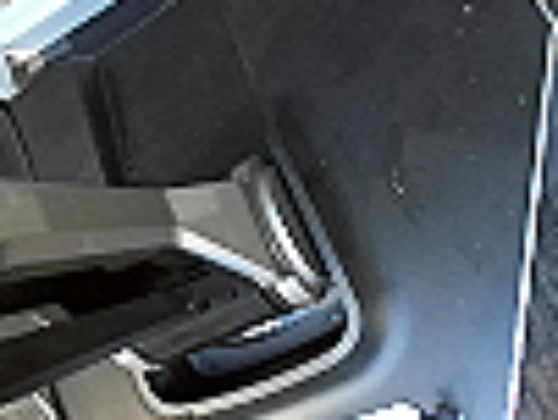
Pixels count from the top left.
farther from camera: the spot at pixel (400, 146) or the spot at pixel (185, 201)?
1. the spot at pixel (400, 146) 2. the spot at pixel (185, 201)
1.
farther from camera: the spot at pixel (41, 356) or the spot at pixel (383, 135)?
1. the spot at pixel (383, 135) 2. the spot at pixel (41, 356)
1.
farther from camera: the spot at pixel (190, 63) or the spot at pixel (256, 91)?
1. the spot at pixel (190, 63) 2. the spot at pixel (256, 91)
1.
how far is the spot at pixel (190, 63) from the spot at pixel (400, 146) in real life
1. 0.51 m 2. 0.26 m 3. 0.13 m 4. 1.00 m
2.
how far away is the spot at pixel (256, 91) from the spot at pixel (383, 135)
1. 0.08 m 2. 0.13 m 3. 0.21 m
2.
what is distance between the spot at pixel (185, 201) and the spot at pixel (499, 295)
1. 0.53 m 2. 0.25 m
2.
